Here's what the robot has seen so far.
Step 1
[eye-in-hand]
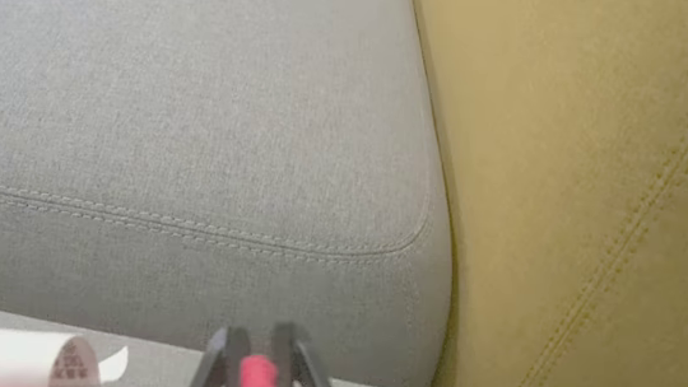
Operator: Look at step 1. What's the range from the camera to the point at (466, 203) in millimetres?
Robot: Roughly 460 mm
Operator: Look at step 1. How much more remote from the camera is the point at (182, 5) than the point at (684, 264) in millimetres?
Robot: Roughly 250 mm
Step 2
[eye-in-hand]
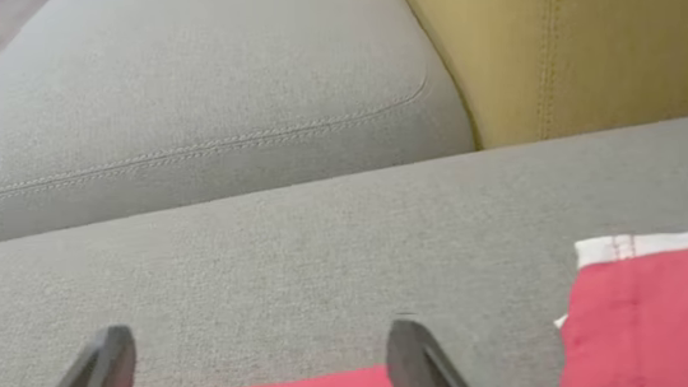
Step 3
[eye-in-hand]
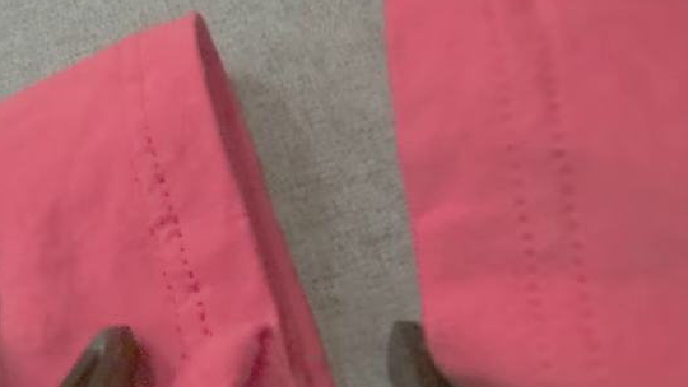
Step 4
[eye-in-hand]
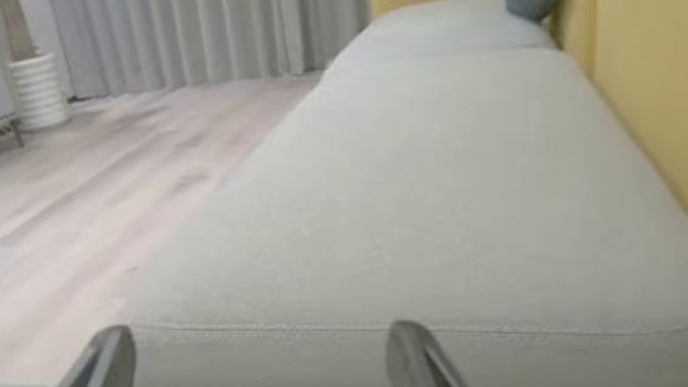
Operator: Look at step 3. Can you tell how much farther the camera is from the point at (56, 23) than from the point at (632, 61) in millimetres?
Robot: Roughly 89 mm
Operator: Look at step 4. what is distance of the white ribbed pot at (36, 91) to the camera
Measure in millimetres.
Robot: Roughly 3205 mm
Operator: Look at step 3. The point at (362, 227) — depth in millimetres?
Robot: Roughly 115 mm
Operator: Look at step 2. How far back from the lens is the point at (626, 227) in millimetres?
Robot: Roughly 283 mm
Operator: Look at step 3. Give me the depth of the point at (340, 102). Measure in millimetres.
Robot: Roughly 133 mm
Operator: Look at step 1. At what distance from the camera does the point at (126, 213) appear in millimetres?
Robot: Roughly 358 mm
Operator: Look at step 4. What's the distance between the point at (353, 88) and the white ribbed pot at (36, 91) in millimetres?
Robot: Roughly 2571 mm
